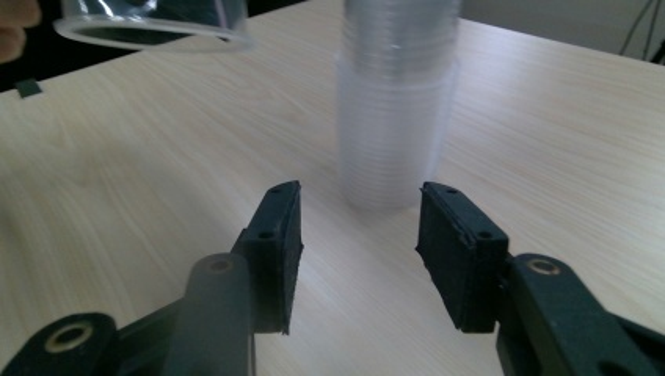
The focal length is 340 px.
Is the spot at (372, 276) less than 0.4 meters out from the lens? yes
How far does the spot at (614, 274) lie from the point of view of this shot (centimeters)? About 19.3 centimeters from the camera.
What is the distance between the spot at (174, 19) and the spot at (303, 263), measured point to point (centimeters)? Close to 14.1 centimeters.
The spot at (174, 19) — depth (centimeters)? About 13.2 centimeters.
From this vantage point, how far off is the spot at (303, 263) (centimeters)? Roughly 20.5 centimeters from the viewpoint.
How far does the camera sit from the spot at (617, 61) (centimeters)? Estimated at 38.8 centimeters.
